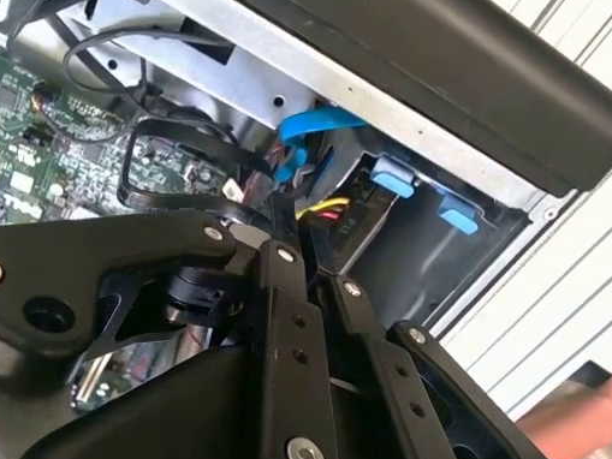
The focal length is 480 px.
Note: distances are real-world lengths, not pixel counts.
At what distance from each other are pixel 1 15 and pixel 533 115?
17.2 centimetres

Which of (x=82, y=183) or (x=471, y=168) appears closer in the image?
(x=471, y=168)

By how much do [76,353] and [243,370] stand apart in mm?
30

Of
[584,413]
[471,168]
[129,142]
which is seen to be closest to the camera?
[471,168]

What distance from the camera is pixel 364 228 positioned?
200 millimetres

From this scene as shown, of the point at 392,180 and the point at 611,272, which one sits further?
the point at 611,272

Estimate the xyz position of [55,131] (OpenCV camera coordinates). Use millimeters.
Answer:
(-163, -64, 301)

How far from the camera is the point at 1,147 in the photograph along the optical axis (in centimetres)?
30.3

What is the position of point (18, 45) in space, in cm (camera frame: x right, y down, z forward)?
(-17.9, -11.5, 28.6)

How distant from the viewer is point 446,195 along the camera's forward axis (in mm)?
193

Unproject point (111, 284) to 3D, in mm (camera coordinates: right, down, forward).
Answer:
(-36, 10, 85)

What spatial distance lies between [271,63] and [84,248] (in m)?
0.089

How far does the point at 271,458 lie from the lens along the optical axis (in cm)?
6.2

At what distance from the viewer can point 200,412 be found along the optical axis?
7.1 centimetres

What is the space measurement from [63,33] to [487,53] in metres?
0.246

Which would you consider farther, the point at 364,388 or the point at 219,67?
the point at 219,67

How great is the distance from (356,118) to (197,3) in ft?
0.213

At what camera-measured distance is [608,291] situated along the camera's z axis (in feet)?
1.396

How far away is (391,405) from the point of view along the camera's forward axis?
0.084 m

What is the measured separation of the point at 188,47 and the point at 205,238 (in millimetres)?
133

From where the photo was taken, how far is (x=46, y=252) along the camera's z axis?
0.076 m

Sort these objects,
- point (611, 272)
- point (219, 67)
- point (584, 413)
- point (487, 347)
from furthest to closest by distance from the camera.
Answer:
point (584, 413) → point (487, 347) → point (611, 272) → point (219, 67)

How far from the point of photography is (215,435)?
0.227 feet
